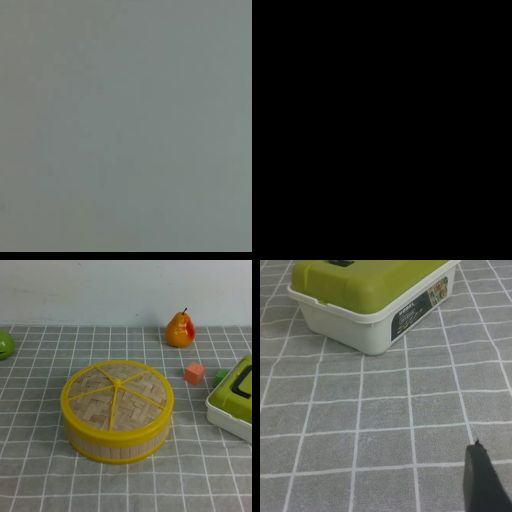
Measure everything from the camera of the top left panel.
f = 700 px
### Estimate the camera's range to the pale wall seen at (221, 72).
38.0 centimetres.

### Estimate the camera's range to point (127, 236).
40.9 centimetres.

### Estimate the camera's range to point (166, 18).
37.7 centimetres.

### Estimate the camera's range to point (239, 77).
37.9 centimetres.

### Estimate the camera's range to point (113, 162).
40.0 centimetres.

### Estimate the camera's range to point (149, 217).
40.5 centimetres.

